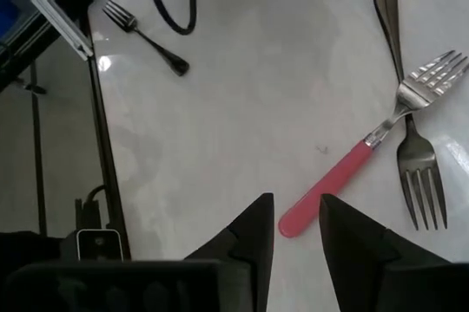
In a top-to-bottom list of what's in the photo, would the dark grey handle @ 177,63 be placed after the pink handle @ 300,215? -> no
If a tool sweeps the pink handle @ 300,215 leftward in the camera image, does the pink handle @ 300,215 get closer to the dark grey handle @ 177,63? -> yes
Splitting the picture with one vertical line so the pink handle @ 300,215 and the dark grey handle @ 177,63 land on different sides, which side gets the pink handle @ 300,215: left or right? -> right
